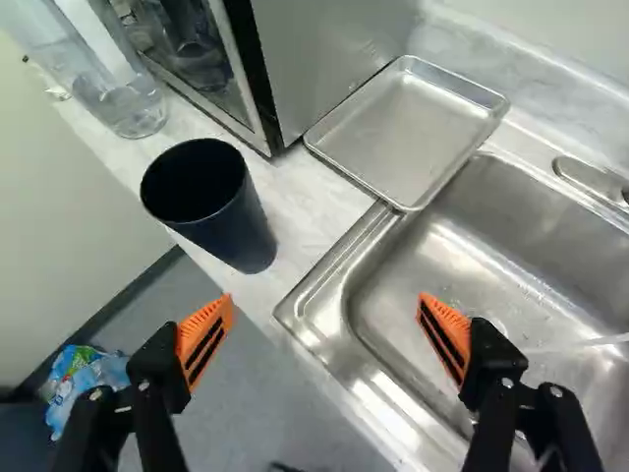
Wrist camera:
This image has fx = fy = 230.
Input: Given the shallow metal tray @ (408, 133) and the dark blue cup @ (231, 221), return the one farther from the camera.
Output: The shallow metal tray is more distant.
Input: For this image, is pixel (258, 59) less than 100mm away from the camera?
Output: no
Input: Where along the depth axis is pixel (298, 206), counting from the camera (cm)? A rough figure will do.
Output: That's 38cm.
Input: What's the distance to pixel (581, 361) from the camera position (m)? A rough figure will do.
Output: 0.45m.
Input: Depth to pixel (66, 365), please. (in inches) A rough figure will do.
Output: The camera is 36in from pixel (66, 365).
